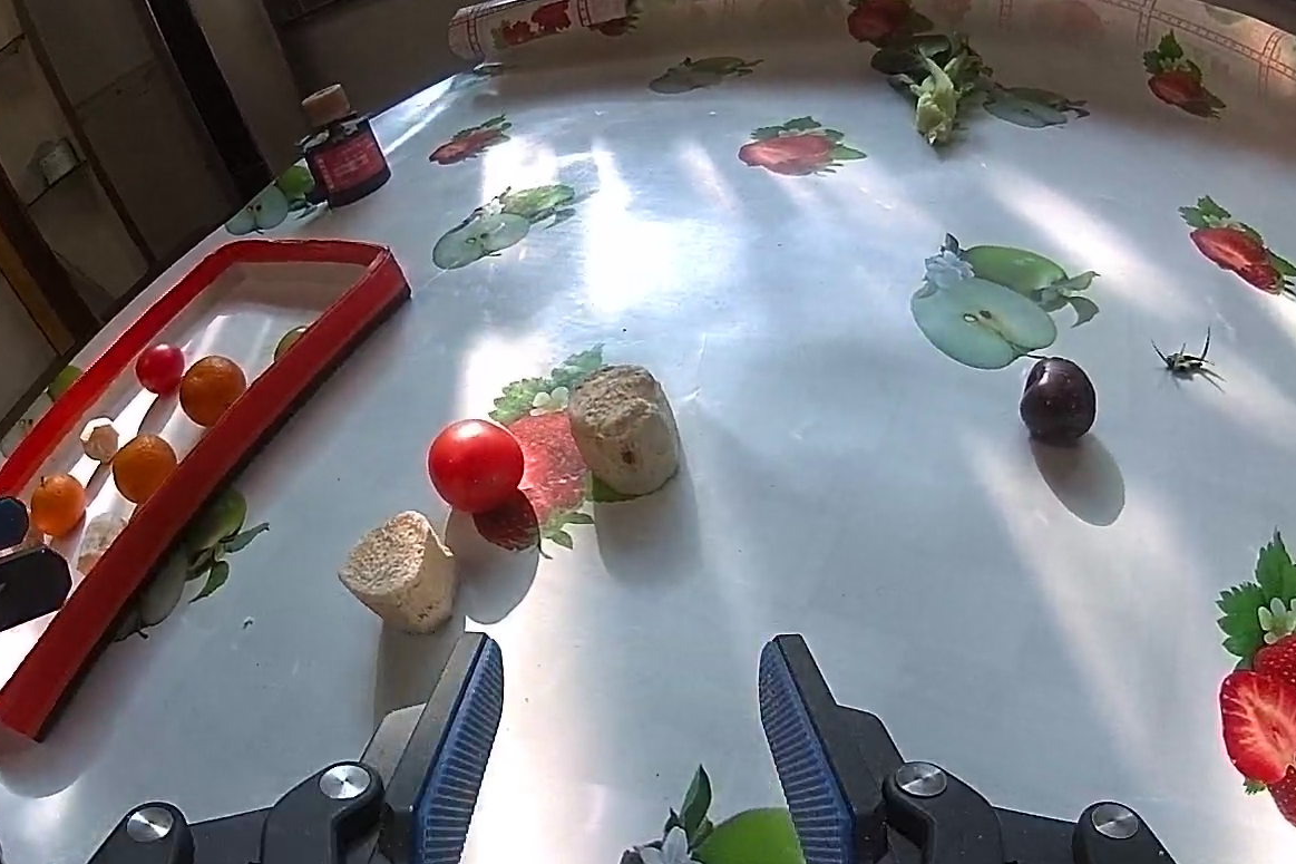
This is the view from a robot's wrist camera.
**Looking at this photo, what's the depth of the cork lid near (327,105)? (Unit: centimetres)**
42 centimetres

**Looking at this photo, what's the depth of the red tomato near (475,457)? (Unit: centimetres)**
22 centimetres

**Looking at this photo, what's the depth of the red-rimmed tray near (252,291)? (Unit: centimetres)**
41 centimetres

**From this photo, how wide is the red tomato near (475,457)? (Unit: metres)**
0.03 metres

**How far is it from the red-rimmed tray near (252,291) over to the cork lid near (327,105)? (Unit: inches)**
6 inches

